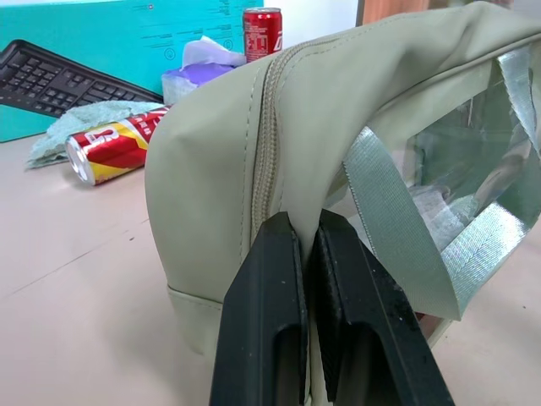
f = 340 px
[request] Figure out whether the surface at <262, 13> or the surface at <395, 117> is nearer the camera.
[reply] The surface at <395, 117>
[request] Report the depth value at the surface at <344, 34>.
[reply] About 0.107 m
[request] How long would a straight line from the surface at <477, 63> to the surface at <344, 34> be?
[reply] About 0.071 m
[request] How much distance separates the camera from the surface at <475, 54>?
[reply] About 0.137 m
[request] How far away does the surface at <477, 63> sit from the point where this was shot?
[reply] About 0.139 m
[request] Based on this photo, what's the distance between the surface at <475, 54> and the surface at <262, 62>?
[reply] About 0.094 m
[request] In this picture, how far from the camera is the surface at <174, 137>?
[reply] About 0.113 m
